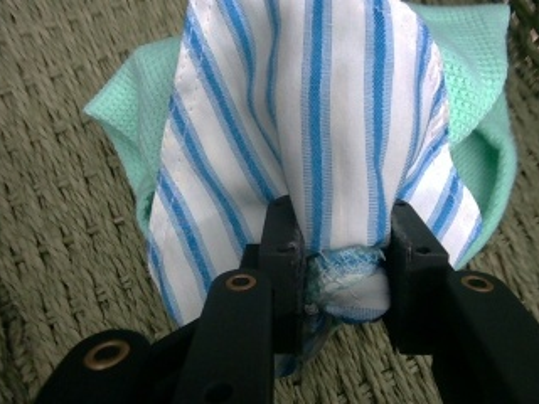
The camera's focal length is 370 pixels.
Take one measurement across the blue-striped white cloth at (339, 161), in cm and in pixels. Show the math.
Real span ~ 8.3 cm
Endpoints: (162, 161), (450, 161)
Span in the image = 450 - 162 = 288 px
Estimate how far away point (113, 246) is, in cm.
15.3
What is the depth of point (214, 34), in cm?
9.8
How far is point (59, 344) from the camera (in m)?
0.145
